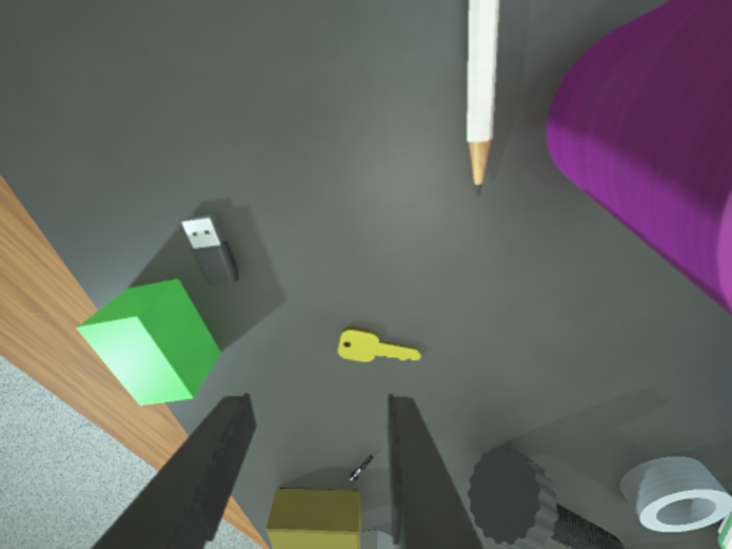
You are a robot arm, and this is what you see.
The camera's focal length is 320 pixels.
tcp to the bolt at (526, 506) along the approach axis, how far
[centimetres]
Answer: 3.0 cm
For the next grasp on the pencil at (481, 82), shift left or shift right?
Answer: right
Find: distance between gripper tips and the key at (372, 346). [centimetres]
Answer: 6.6 cm
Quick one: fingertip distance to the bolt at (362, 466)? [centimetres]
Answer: 14.1 cm
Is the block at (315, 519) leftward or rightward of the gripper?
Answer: left
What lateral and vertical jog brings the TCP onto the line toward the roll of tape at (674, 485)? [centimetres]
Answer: 19.2 cm to the right / 11.3 cm down
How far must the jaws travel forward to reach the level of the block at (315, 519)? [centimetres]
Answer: 5.2 cm
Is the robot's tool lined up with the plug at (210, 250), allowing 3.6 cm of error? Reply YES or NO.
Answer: NO
